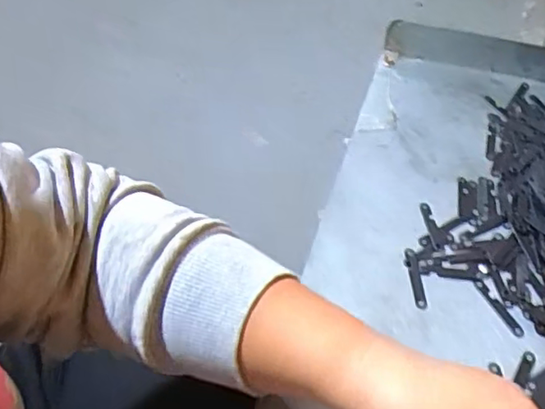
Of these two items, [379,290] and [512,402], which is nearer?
[512,402]

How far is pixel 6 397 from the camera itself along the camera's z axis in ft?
1.02

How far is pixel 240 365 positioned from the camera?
32.6 centimetres

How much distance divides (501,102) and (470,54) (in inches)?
2.51

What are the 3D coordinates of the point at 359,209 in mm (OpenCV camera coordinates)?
(72, 4, 494)

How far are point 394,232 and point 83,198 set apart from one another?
0.24 metres

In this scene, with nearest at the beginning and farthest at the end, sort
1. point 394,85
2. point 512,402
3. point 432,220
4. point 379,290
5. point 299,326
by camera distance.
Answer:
1. point 512,402
2. point 299,326
3. point 379,290
4. point 432,220
5. point 394,85

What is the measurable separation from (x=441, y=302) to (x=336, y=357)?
0.17 meters

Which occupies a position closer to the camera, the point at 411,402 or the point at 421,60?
the point at 411,402

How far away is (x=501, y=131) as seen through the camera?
0.57 m

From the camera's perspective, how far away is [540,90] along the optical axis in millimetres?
600

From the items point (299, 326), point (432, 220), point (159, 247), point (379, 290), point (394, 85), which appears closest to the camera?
point (299, 326)

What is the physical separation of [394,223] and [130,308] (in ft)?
0.77

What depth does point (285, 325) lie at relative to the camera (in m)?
0.31

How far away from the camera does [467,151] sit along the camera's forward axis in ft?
1.80

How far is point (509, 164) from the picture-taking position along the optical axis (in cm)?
53.5

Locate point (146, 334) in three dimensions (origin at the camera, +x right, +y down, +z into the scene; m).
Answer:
(-0.071, 0.074, 0.345)

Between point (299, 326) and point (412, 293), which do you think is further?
point (412, 293)

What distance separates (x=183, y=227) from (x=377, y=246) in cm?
17.9

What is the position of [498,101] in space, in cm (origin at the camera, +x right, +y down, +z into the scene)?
(22.7, -10.4, 59.2)

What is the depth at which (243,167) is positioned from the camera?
1802mm

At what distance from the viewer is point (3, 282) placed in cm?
32.3

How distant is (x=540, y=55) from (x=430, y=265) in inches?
11.17
